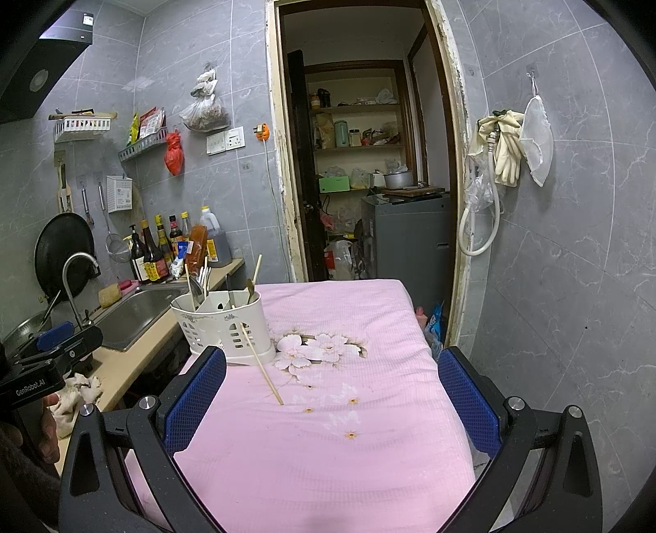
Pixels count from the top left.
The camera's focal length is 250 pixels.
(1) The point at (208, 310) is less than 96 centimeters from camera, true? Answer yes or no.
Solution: yes
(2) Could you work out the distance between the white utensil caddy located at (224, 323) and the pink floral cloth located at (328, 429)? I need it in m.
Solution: About 0.241 meters, straight-line.
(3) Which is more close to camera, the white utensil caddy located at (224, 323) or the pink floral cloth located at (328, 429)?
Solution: The pink floral cloth is closer to the camera.
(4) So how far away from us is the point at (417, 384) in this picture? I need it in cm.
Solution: The camera is 35.4 centimeters from the point at (417, 384).
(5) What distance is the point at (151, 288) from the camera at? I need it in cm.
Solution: Roughly 83.9 centimeters from the viewpoint.
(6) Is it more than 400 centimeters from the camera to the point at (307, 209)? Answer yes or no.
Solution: no
